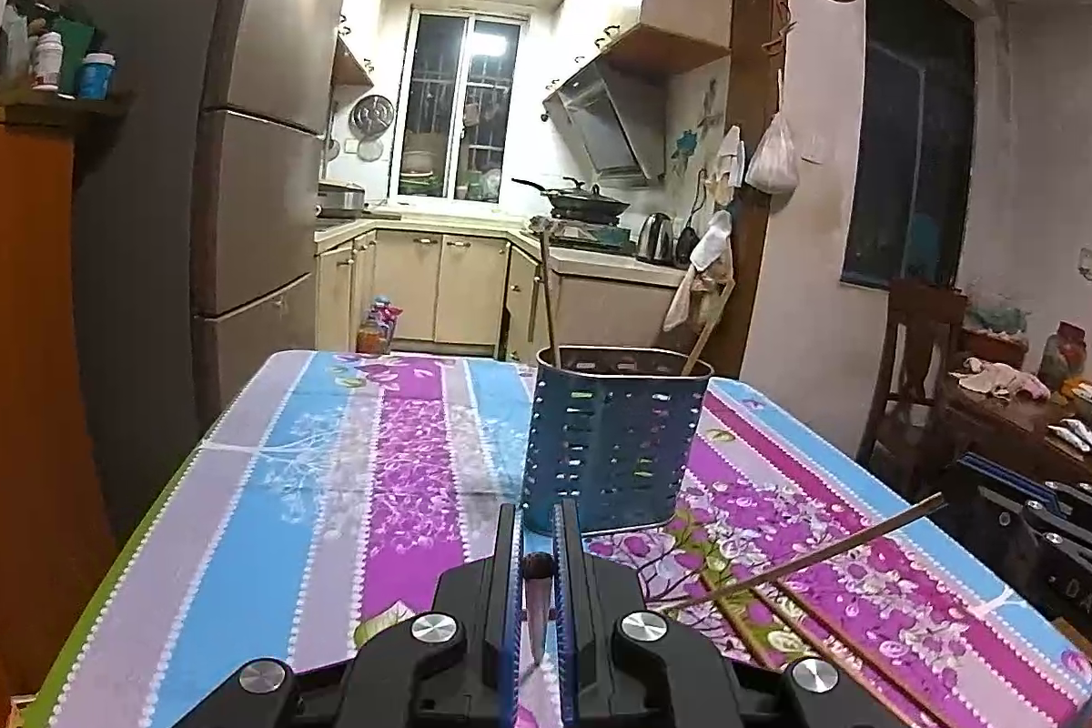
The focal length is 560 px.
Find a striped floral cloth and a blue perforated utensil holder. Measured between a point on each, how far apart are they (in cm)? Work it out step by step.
Striped floral cloth: pixel (318, 507), depth ~ 43.5 cm
Blue perforated utensil holder: pixel (614, 443), depth ~ 42.8 cm
Gap in the image plane ~ 24.8 cm
Depth gap = 43.5 - 42.8 = 0.7 cm
Straight-line distance = sqrt(gap in the image plane**2 + depth gap**2) = sqrt(24.8**2 + 0.7**2) = 24.8 cm
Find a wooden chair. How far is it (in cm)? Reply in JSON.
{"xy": [915, 370], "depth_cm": 183.8}
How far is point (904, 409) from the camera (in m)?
1.86
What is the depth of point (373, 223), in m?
3.01
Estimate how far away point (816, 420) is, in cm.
189.2
